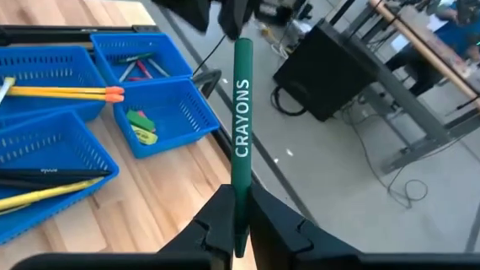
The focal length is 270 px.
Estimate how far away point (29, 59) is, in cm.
38.6
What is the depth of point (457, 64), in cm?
200.5
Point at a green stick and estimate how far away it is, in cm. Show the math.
Location: (241, 153)
Endpoints: (240, 256), (242, 38)
Size in pixels = √((242 − 240)² + (256 − 38)²) = 218 px
True size ≈ 8.7 cm
Distance = focal length × true size ÷ size in pixels = 270 × 8.7 ÷ 218 = 10.8 cm
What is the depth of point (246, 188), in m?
0.10
